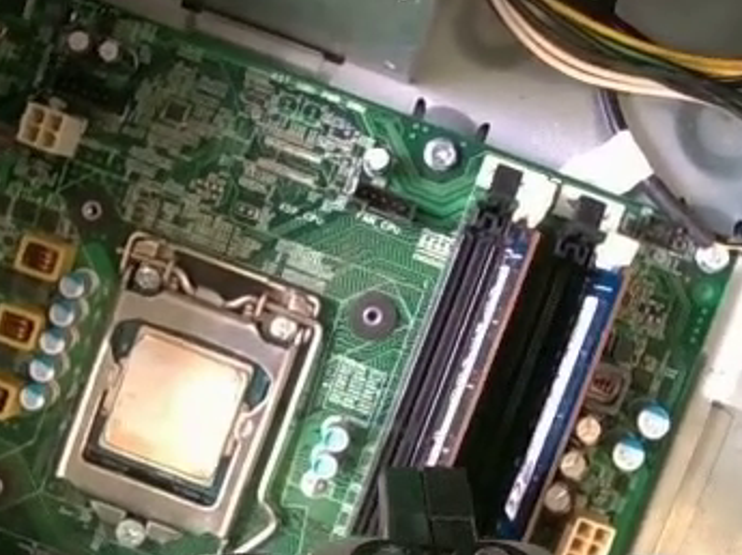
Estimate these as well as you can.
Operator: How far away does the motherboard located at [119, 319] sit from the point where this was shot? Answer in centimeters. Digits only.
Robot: 21.0
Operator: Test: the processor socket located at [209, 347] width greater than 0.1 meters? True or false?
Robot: false
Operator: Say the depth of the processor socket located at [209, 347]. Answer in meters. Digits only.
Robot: 0.209
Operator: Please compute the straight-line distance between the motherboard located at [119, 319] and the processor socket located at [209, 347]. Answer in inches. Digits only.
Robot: 0.9
